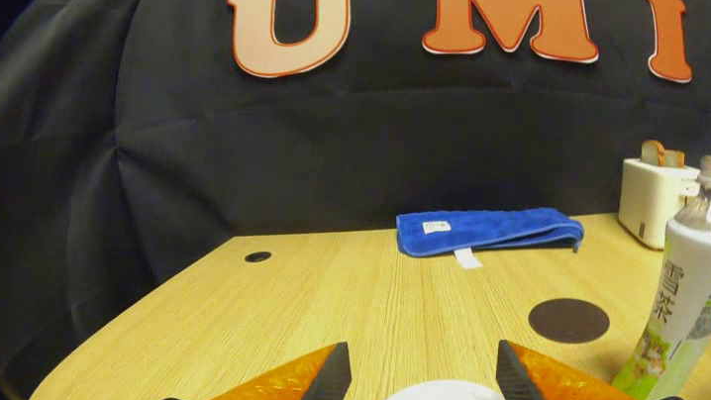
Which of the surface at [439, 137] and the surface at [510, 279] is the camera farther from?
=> The surface at [439, 137].
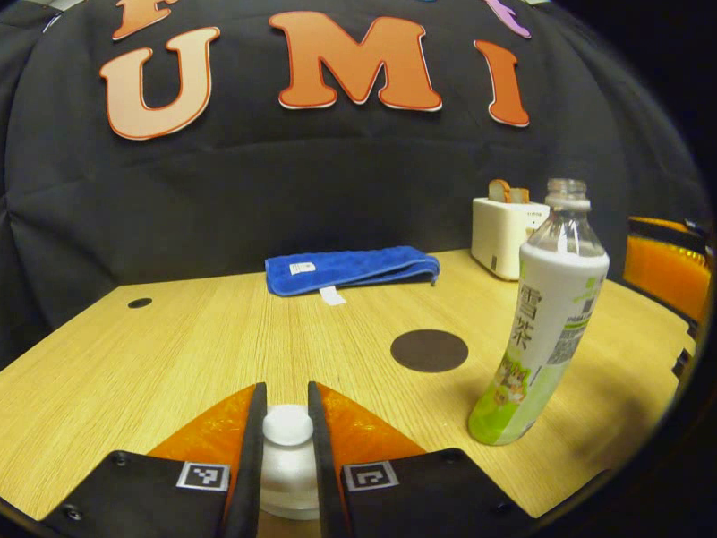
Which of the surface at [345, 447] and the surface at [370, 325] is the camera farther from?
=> The surface at [370, 325].
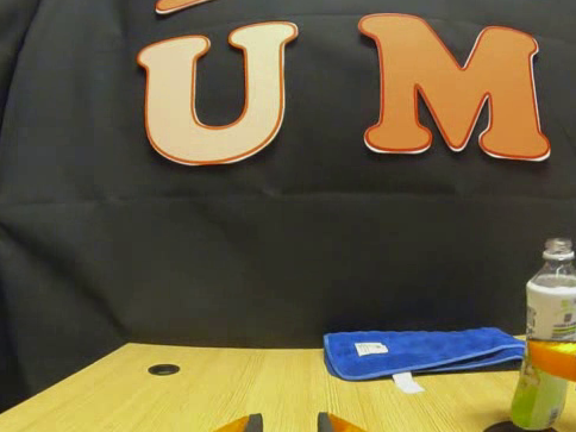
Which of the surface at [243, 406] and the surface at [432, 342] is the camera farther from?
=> The surface at [432, 342].
